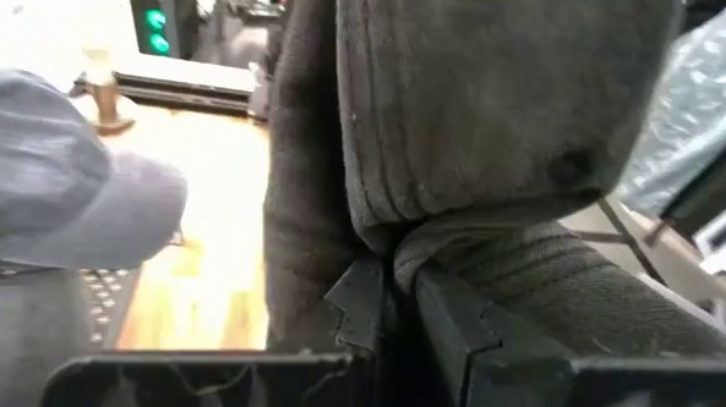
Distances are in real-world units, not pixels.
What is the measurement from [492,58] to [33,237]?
38.8cm

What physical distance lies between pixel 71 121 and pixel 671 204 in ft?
9.314

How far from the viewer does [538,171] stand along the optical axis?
0.294 ft

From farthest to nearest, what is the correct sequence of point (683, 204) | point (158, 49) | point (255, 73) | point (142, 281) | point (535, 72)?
point (683, 204) > point (158, 49) > point (255, 73) > point (142, 281) > point (535, 72)

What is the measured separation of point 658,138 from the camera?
2.259m

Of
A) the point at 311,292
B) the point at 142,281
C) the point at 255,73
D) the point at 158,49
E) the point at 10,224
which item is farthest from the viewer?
the point at 158,49

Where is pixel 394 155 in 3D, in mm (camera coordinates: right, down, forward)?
(7, -11, 93)

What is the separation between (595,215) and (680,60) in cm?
90.8

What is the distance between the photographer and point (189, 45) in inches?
82.99

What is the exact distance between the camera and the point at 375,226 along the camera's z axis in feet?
0.332

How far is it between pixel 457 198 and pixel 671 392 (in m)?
0.060

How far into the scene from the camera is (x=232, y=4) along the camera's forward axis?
8.440ft

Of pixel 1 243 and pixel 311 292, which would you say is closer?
pixel 311 292

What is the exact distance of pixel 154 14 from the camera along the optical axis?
6.359ft

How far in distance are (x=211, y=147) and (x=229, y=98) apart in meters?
0.150

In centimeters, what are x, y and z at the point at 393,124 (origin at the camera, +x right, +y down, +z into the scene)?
(0.7, -1.8, 9.2)

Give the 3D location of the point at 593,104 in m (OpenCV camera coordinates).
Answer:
(0.048, -0.021, 0.083)

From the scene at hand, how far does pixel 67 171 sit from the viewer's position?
0.341m

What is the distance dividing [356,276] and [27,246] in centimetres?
36.3

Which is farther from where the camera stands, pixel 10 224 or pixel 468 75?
pixel 10 224

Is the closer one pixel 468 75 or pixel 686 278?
pixel 468 75

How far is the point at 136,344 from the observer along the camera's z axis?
0.451 meters

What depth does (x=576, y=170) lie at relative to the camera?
0.088 meters
